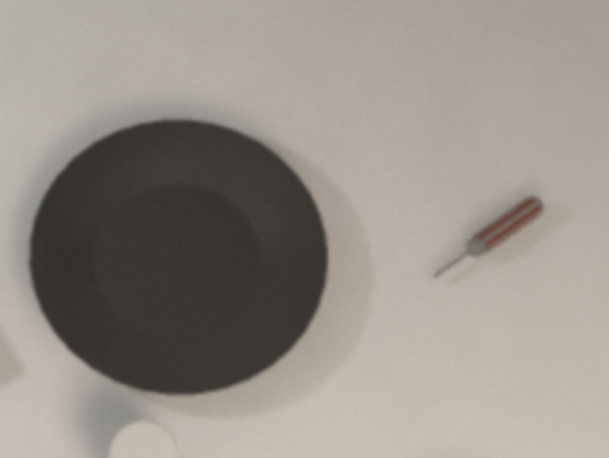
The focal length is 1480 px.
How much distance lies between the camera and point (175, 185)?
1078 millimetres

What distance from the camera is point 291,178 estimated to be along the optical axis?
1072 mm

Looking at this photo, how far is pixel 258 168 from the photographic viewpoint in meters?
1.078

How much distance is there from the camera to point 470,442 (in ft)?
3.367

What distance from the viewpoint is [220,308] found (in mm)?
1043

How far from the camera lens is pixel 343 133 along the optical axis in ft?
3.656

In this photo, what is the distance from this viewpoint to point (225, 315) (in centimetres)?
104.1

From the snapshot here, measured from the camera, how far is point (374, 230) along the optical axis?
1084mm

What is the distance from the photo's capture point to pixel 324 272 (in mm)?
1044
